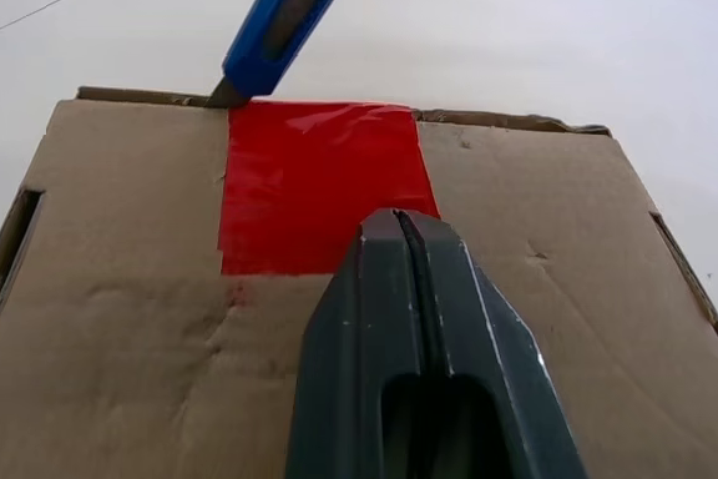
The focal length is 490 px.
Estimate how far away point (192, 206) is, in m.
0.101
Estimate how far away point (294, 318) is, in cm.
8.8
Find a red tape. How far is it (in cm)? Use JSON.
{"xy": [315, 185], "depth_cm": 10.9}
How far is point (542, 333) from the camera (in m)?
0.095
